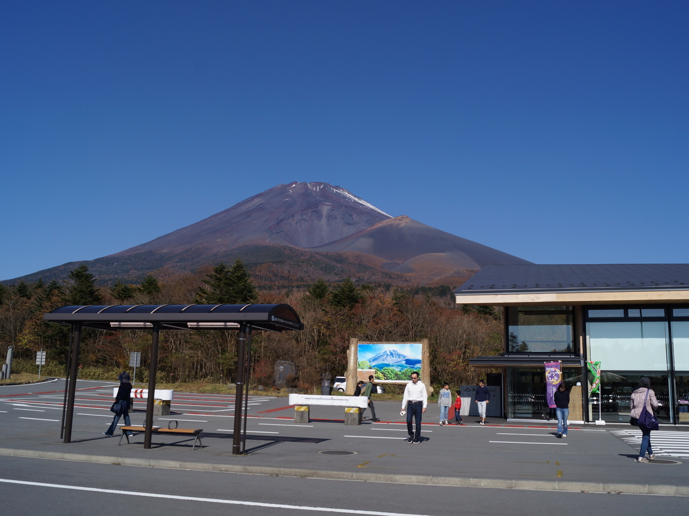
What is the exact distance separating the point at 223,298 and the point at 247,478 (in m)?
42.6

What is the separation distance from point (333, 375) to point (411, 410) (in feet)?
112

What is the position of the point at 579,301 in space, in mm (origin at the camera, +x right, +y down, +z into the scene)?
(8243, 1544, 20159)

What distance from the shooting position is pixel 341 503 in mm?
7413

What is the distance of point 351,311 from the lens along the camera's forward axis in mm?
51410

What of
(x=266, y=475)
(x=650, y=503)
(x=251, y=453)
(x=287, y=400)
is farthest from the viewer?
(x=287, y=400)

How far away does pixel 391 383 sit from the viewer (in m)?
32.9

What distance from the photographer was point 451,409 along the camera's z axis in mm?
26841

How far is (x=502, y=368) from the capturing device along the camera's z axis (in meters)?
22.4

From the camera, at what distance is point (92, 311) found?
12.3 meters

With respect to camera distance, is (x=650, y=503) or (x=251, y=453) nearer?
(x=650, y=503)

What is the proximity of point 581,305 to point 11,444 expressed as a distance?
18266 millimetres

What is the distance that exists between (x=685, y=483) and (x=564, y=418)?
25.2 feet

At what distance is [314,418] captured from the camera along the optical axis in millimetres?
21679

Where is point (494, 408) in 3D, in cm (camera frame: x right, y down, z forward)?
(602, 606, 2310)

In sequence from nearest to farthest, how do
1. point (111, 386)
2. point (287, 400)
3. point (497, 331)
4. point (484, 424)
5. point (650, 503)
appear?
point (650, 503) → point (484, 424) → point (287, 400) → point (111, 386) → point (497, 331)

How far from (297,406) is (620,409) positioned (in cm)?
1131

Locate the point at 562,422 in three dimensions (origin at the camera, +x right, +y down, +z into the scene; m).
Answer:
(6.11, 4.62, 16.15)

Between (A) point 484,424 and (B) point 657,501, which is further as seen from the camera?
(A) point 484,424

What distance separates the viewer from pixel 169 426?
13404 mm

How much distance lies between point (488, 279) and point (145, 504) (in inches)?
721

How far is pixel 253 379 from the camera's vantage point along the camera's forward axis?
44.0m
